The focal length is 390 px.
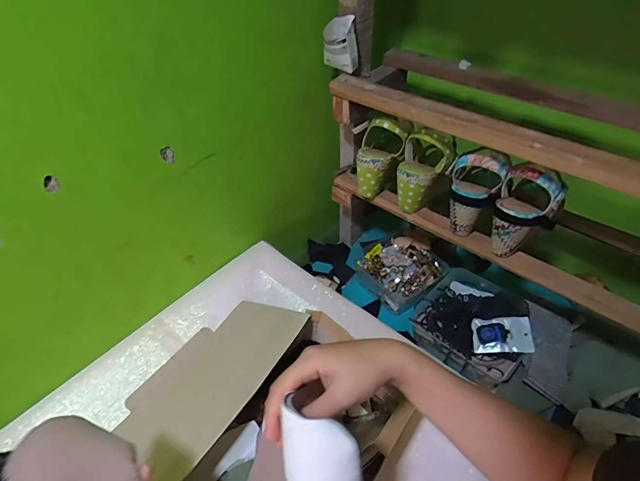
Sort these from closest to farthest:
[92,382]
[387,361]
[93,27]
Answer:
[387,361], [93,27], [92,382]

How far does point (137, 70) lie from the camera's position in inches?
19.11

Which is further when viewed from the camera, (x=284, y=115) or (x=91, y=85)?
(x=284, y=115)

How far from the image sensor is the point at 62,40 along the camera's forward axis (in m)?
0.407

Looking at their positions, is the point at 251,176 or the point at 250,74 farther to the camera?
the point at 251,176

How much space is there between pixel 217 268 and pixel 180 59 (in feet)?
1.220

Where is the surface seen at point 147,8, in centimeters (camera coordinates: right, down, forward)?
(-20.5, -27.7, 46.3)

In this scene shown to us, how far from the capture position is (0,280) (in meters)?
0.471

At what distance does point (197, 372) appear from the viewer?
582mm

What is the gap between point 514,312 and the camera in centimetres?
73.8

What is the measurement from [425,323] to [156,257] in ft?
1.638

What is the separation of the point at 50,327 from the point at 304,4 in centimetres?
61.2

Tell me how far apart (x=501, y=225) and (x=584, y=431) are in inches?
14.35

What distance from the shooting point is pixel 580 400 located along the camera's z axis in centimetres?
67.5

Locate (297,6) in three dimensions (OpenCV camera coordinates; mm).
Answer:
(-35, -367, 609)

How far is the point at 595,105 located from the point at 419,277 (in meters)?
0.421

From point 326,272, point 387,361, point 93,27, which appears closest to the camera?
point 387,361

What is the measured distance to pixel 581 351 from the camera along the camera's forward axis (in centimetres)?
70.0

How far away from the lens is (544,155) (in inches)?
19.24

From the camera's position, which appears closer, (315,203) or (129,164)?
(129,164)

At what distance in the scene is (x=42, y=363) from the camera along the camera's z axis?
0.561 meters

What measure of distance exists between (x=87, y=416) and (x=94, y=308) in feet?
0.503

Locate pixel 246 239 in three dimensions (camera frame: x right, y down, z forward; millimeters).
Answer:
(-150, -1, 796)
